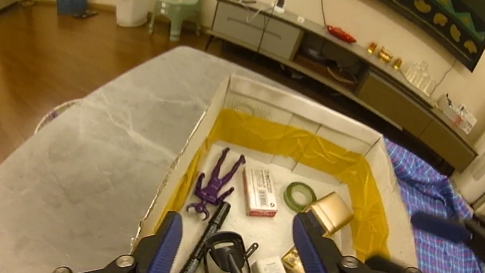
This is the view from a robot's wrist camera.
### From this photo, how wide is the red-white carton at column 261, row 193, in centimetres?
Approximately 3.9 centimetres.

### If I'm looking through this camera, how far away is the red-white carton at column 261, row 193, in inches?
Approximately 11.4 inches.

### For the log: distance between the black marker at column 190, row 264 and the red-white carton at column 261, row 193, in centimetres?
Approximately 12.6 centimetres.

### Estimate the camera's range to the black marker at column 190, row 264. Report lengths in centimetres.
Approximately 21.5 centimetres.

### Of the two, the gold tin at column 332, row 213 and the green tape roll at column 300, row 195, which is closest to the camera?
The gold tin.

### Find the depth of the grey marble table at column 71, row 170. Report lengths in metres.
Approximately 0.257 metres.

